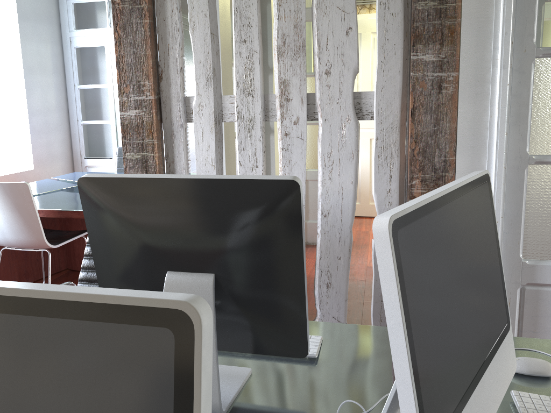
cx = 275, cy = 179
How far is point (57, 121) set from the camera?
5666mm

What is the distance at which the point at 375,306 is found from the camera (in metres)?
2.11

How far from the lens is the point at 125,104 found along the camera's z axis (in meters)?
2.16

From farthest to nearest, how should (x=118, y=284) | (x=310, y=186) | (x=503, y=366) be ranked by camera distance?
1. (x=310, y=186)
2. (x=118, y=284)
3. (x=503, y=366)

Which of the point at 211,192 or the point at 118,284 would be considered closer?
the point at 211,192

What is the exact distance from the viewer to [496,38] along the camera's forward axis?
1784 mm

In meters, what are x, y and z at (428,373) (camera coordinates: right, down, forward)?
(0.20, 0.26, 0.63)

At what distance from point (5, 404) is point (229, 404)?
0.68 meters

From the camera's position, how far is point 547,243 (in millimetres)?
1927

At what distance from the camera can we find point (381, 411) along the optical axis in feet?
3.19

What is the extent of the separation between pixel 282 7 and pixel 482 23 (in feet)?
2.57

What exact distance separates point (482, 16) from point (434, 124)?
1.42 ft

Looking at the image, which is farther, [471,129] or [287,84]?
[287,84]

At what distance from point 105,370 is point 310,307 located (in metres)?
2.92

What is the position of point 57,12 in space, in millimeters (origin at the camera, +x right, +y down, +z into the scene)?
(-2584, -1988, 5642)

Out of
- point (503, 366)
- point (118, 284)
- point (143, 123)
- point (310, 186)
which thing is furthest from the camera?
point (310, 186)

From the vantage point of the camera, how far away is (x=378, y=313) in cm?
211

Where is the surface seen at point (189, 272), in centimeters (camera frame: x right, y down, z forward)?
(-18, 19, 100)

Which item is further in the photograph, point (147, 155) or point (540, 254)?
point (147, 155)

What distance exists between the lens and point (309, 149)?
443cm

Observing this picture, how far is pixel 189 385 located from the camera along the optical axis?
0.35m

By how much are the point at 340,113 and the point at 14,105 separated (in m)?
4.52

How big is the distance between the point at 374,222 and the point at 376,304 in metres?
1.62
